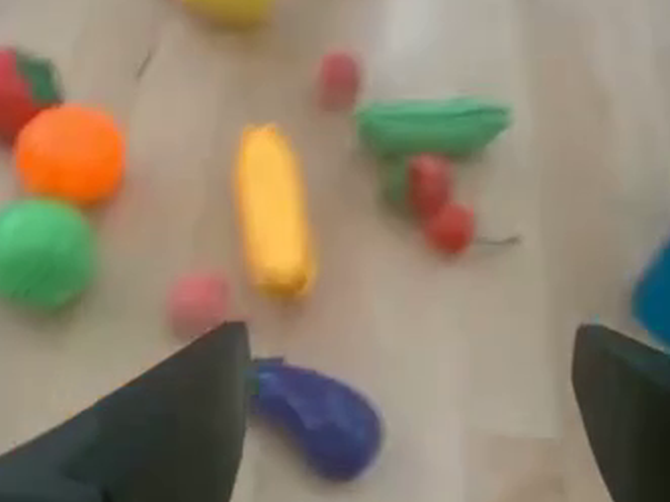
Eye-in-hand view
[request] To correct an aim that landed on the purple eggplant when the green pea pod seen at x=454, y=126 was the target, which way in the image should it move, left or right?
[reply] Right.
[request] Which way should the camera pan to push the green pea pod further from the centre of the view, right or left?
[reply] Left.
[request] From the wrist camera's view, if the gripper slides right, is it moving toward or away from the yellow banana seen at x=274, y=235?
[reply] Away from.
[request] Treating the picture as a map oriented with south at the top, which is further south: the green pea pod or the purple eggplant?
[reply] The green pea pod.
